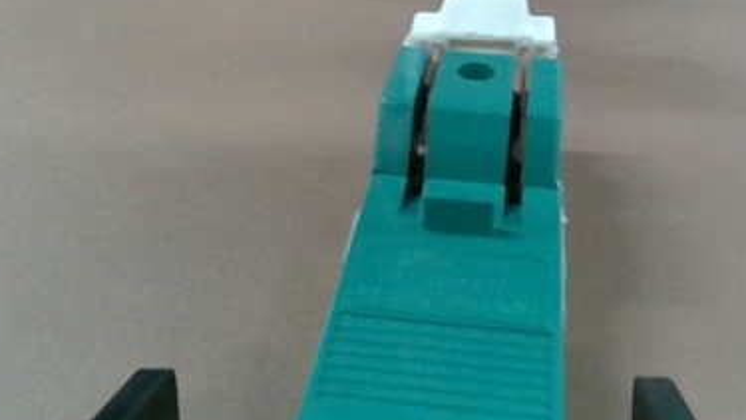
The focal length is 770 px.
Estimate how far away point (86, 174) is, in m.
0.221
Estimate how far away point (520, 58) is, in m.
0.189
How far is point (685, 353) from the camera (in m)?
0.173
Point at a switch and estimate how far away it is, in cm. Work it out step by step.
Position in the image: (458, 299)
Opposite edges: (343, 266), (564, 279)
Size in pixels = sqrt((564 - 343)^2 + (279 - 266)^2) = 221 px
Physical size: about 4.2 cm
Depth = focal length * physical size / size in pixels = 770 * 4.2 / 221 = 14.6 cm
